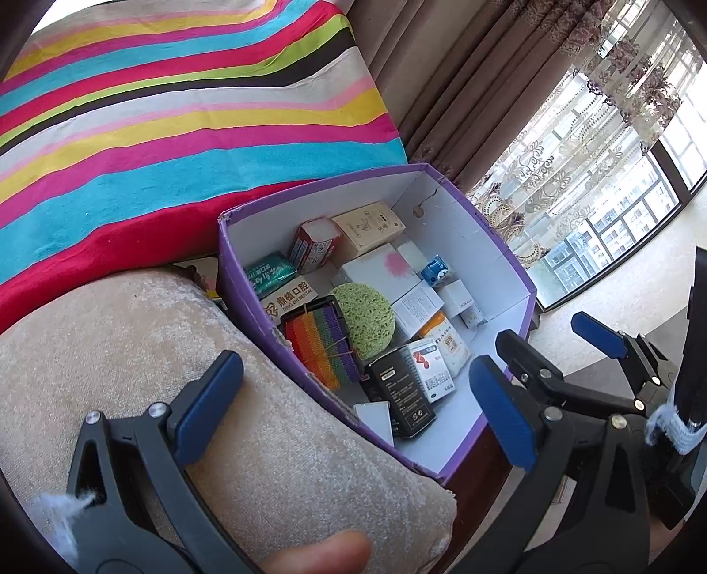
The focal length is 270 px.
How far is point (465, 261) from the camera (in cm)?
38.3
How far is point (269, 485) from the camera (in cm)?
7.4
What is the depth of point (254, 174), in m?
0.21
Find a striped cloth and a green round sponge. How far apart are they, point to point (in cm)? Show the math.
Striped cloth: at (197, 76), depth: about 27.7 cm
Green round sponge: at (366, 311), depth: about 26.9 cm
Difference in the image plane: about 42.5 cm
Depth difference = 27.7 - 26.9 = 0.8 cm
Distance = sqrt(difference in the image plane^2 + depth difference^2) = sqrt(42.5^2 + 0.8^2) = 42.5 cm
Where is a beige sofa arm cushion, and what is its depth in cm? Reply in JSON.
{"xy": [283, 475], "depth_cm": 8.0}
